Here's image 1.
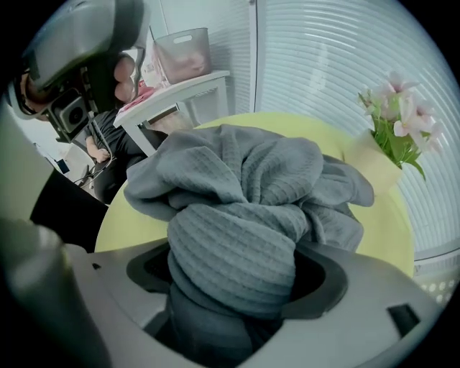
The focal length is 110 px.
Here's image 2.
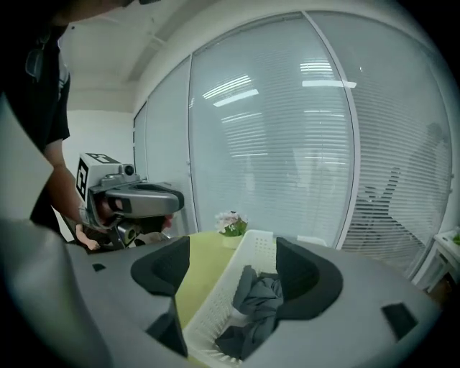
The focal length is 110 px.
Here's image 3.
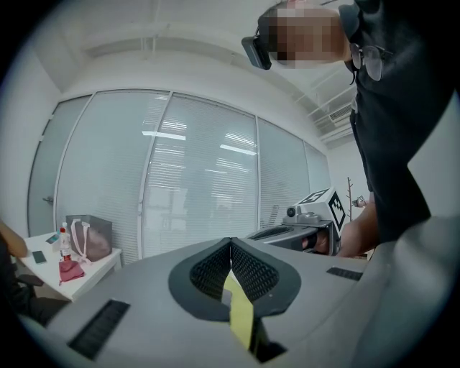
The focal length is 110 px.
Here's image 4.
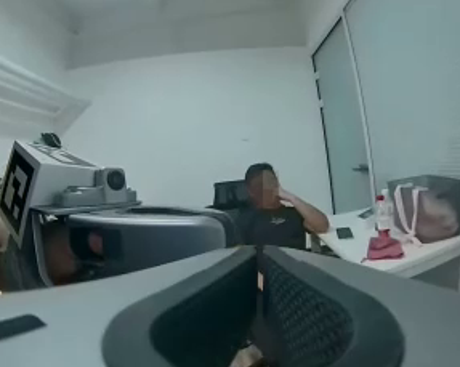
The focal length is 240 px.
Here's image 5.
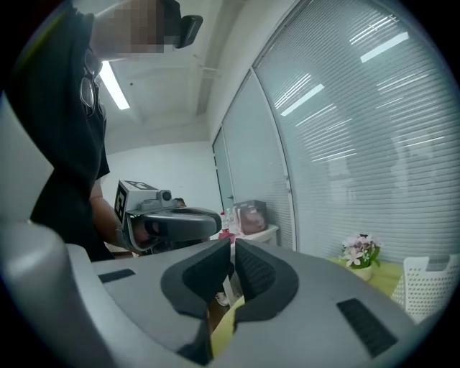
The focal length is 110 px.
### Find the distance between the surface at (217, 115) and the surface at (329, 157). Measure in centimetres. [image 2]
70.4 centimeters.

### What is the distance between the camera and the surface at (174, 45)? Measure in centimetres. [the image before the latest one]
234.3 centimeters.

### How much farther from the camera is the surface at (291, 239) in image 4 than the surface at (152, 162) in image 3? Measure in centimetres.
54.4 centimeters.

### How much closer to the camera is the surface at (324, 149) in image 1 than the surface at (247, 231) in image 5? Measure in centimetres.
65.6 centimeters.

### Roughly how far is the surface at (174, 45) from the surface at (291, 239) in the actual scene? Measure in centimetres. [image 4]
227.9 centimeters.

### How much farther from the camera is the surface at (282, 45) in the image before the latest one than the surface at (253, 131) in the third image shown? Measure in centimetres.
109.0 centimeters.

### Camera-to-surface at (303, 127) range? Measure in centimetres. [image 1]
19.9 centimeters.

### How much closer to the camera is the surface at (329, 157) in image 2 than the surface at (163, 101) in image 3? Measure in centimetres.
44.9 centimeters.

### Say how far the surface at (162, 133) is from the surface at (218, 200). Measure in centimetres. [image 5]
202.3 centimeters.

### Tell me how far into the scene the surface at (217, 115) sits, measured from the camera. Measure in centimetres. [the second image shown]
67.0 centimeters.

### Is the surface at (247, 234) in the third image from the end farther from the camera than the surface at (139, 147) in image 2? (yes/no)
No.

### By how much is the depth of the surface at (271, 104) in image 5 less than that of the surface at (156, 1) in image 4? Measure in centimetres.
146.8 centimeters.

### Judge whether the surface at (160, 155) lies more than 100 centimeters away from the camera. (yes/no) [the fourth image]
Yes.

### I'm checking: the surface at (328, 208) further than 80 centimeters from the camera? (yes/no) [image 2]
No.

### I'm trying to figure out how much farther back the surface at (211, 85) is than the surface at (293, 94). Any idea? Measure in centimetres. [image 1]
11.6 centimeters.

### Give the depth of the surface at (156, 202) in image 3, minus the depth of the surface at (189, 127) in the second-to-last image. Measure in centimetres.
-169.0 centimeters.

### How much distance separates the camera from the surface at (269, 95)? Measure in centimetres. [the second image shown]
47.1 centimeters.

